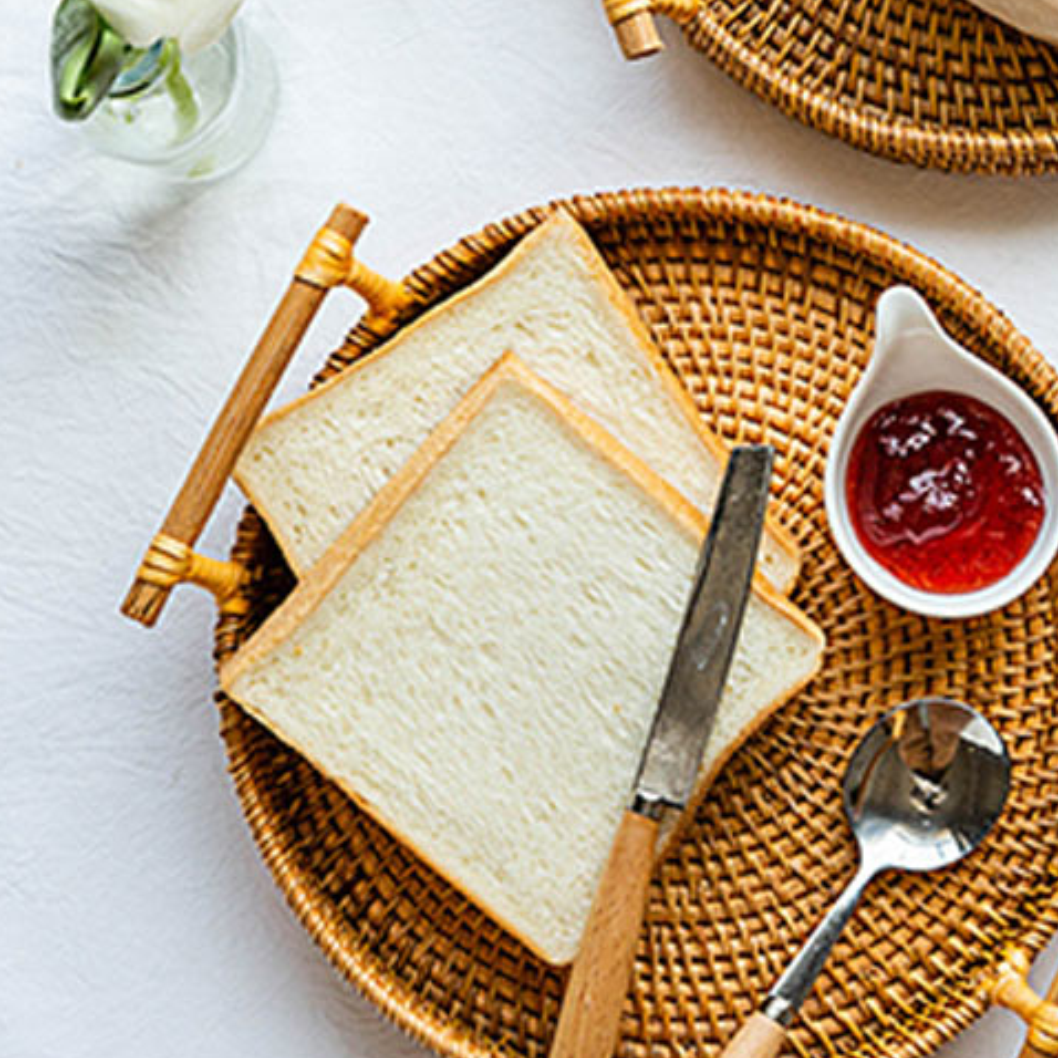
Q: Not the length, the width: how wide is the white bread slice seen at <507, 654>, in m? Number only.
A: 0.127
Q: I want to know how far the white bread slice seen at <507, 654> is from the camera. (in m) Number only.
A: 0.792
